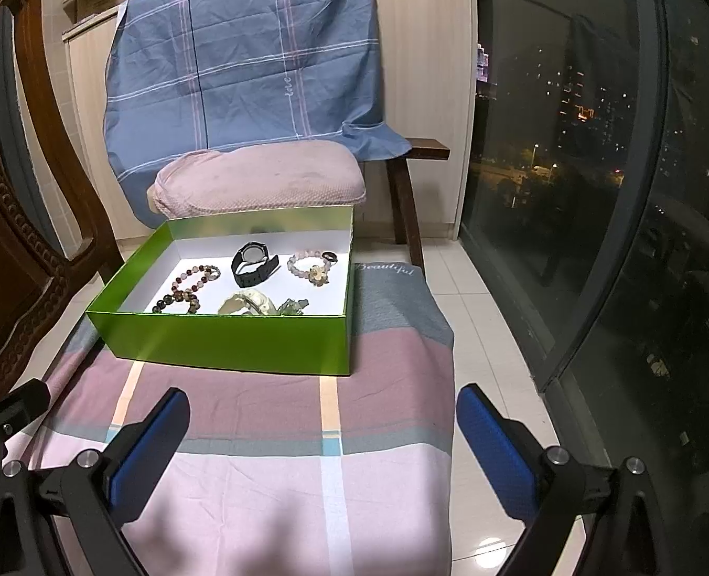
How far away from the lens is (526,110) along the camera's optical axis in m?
0.747

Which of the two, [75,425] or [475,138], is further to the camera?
[475,138]

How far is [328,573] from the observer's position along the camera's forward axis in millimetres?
147

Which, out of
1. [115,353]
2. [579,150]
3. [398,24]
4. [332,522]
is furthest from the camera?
[398,24]

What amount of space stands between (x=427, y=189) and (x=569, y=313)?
0.716 m

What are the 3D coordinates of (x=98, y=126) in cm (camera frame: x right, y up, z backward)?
(-98.7, 65.7, -85.2)

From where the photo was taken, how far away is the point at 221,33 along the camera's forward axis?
714 millimetres

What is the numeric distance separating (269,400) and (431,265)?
100.0cm

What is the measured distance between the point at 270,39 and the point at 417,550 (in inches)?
45.75

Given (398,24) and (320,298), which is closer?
(320,298)

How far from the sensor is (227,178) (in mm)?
499

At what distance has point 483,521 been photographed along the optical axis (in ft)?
1.592

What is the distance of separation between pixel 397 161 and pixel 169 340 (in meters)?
0.803

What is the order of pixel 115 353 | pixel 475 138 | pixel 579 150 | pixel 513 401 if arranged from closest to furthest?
1. pixel 115 353
2. pixel 579 150
3. pixel 513 401
4. pixel 475 138

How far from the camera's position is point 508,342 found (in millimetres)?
874

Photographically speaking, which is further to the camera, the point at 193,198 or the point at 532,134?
the point at 532,134

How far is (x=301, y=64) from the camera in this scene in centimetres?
83.1

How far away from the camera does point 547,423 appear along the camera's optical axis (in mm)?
656

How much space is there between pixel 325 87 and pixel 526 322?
92.7 cm

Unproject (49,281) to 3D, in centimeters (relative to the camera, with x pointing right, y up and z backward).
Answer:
(-34.4, 1.1, -24.4)

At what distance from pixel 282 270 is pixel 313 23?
0.865 meters

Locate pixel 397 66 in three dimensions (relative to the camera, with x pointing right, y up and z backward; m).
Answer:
(0.159, 0.725, -0.877)

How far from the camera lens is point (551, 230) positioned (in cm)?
72.5
